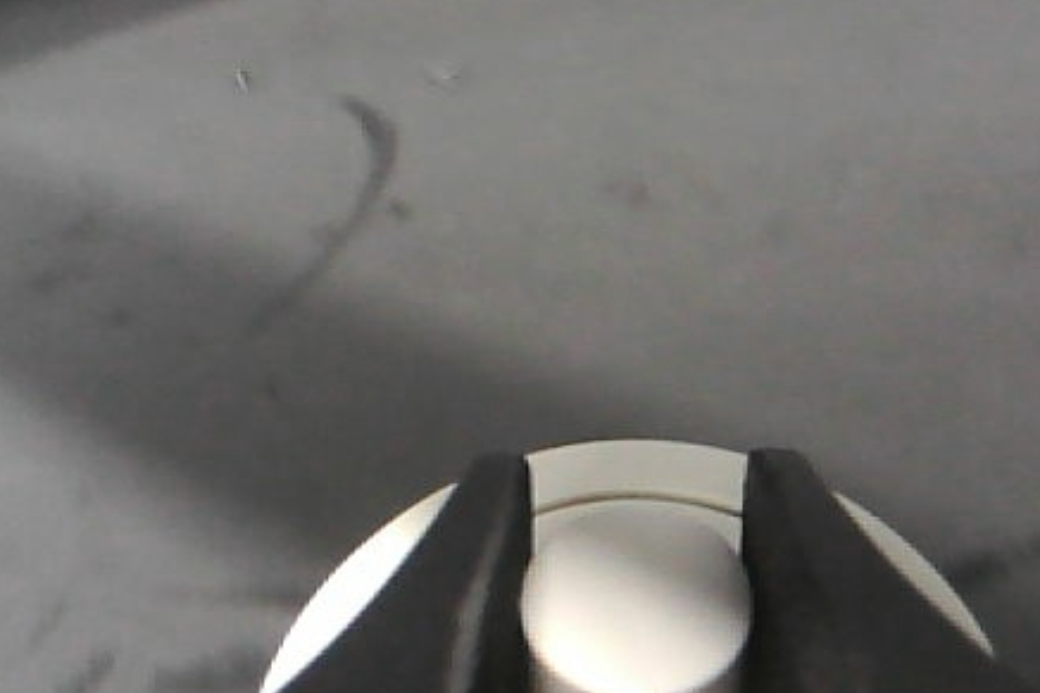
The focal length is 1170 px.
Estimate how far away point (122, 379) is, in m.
0.32
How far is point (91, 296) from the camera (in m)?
0.35
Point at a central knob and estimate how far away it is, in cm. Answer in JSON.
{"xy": [636, 596], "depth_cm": 11.2}
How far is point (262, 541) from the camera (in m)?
0.26
